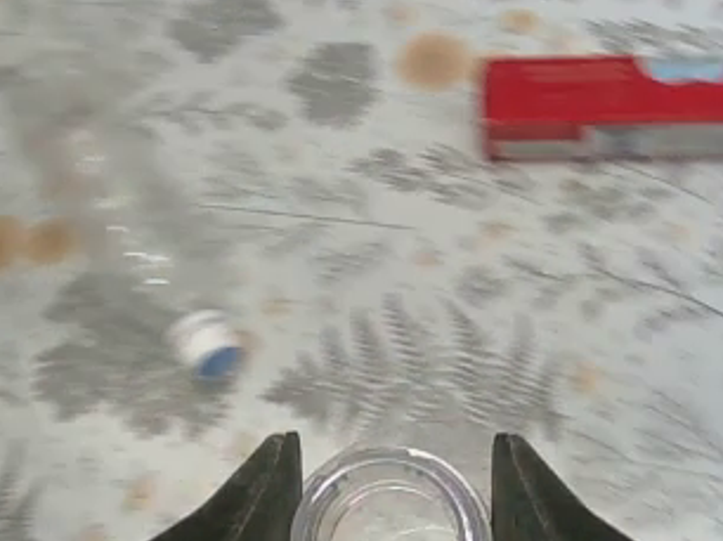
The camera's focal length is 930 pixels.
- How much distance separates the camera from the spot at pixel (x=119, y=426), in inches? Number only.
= 20.0
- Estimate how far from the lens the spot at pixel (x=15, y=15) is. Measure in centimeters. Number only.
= 63.9
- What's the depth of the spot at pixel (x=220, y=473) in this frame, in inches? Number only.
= 19.1
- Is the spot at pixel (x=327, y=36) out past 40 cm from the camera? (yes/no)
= yes
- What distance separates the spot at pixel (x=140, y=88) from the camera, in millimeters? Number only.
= 594
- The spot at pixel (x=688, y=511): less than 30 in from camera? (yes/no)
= yes
